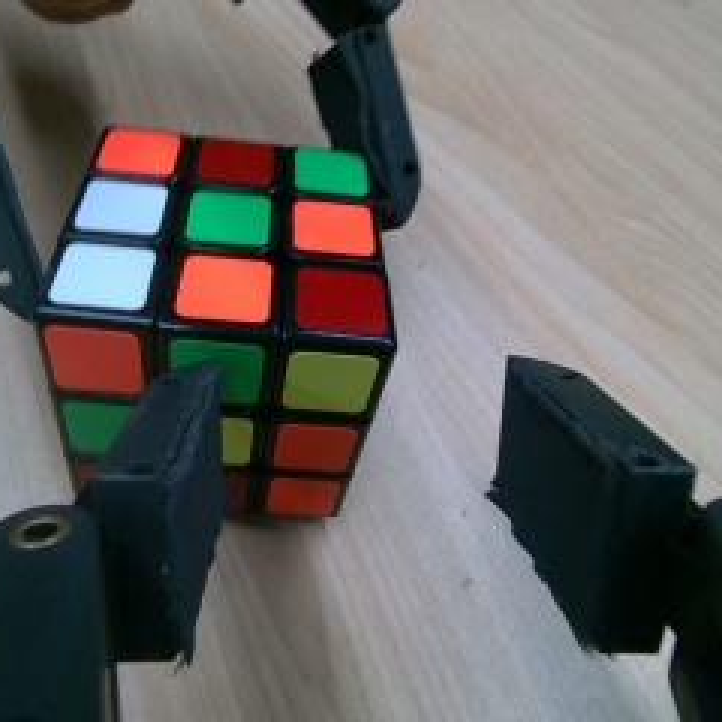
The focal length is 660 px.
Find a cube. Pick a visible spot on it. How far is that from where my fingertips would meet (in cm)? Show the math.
Where the fingertips would meet: at (360, 398), depth ≈ 11.2 cm
Cube: at (218, 263), depth ≈ 9.2 cm
Forward = object depth - fingertip depth = 9.2 - 11.2 = -2.0 cm
Right of the fingertips ≈ -2.2 cm
Down from the fingertips ≈ -2.0 cm
Total distance = √(forward² + right² + down²) = √((-2.0)² + (-2.2)² + (-2.0)²) = 3.6 cm
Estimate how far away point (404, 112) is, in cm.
13.7
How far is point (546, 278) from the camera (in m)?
0.201
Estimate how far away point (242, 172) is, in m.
0.108
